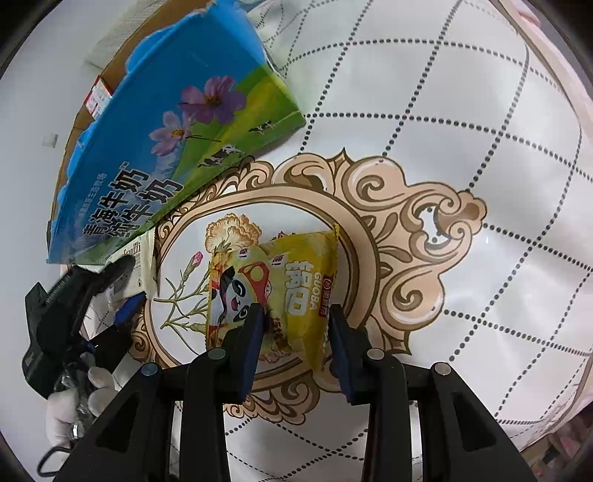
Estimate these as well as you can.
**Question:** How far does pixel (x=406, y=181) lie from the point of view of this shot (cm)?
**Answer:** 11.9

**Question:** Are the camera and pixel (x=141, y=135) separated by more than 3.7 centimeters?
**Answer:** yes

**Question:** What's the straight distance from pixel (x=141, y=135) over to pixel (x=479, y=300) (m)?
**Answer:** 0.203

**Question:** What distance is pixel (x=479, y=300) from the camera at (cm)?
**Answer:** 9.3

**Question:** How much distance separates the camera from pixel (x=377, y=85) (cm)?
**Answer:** 11.4

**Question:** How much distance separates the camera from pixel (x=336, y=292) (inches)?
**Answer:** 5.1

